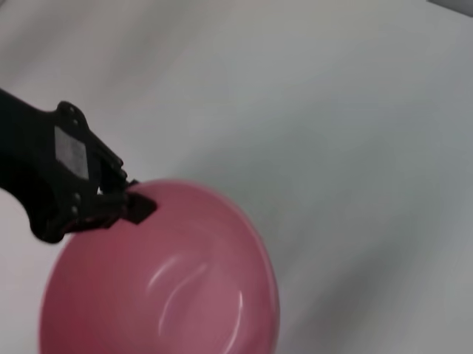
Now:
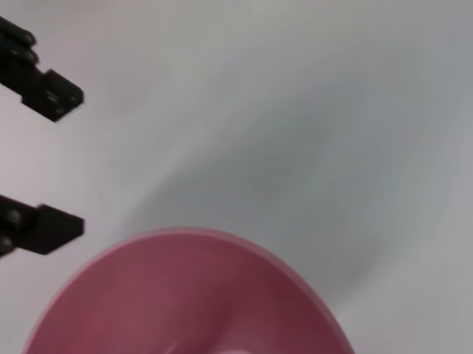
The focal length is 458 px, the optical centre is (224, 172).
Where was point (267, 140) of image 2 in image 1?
[300, 196]
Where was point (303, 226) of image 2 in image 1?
[332, 263]
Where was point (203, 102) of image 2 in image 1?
[250, 168]
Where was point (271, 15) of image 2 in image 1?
[300, 100]
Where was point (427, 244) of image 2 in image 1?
[432, 276]
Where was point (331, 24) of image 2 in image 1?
[347, 105]
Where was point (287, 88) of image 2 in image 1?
[314, 155]
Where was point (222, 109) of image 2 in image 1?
[265, 173]
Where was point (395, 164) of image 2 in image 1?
[402, 213]
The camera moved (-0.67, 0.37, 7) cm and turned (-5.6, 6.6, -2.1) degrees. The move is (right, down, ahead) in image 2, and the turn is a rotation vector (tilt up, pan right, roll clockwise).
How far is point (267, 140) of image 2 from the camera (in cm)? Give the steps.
Match in image 1: (300, 196)
Lens distortion: small
With the camera's turn undone = (300, 196) rotated by (5.6, -6.6, 2.1) degrees = (246, 153)
Parallax in x = 246 − 267 = -21 px
Pixels from centre = 246 − 224 = 22 px
Depth = (focal length × move right − pixels from centre × move ahead) / parallax = (458 × (-0.67) − 22 × 7) / (-21) = (-306.86 − 154) / (-21) = -460.86 / (-21) = 21.9 cm
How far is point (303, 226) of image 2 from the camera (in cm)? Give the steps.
Match in image 1: (332, 263)
Lens distortion: small
With the camera's turn undone = (332, 263) rotated by (5.6, -6.6, 2.1) degrees = (274, 219)
Parallax in x = 274 − 303 = -29 px
Pixels from centre = 274 − 224 = 50 px
Depth = (focal length × move right − pixels from centre × move ahead) / parallax = (458 × (-0.67) − 50 × 7) / (-29) = (-306.86 − 350) / (-29) = -656.86 / (-29) = 22.7 cm
